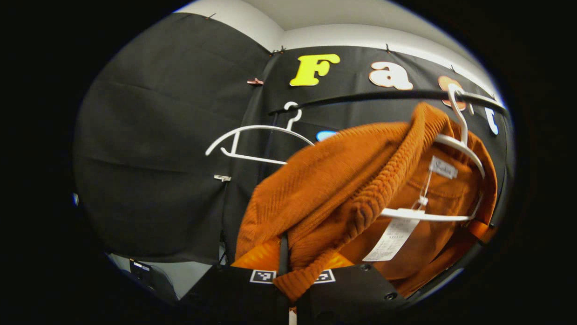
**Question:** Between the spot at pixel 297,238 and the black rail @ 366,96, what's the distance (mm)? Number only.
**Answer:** 245

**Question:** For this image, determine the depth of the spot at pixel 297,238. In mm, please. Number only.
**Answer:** 89

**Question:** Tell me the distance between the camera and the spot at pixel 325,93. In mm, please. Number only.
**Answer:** 687

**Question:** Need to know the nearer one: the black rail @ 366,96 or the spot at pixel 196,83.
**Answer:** black rail @ 366,96

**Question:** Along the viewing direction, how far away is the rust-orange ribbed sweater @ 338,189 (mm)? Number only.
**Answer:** 89

